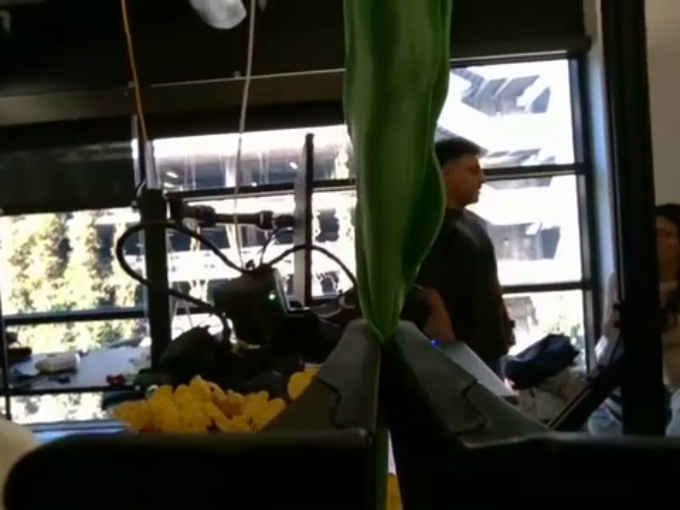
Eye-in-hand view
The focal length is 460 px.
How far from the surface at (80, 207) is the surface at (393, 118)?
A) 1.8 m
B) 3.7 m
B
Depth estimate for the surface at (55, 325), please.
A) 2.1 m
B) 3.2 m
B
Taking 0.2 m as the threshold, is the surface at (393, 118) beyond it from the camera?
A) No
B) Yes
A
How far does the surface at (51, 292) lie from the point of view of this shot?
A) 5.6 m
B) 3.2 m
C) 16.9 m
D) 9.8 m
B
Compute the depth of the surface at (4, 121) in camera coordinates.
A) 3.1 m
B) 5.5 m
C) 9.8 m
A
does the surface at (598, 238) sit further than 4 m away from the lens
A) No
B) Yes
A
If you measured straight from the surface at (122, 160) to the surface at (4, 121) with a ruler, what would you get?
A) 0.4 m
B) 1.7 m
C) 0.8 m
C
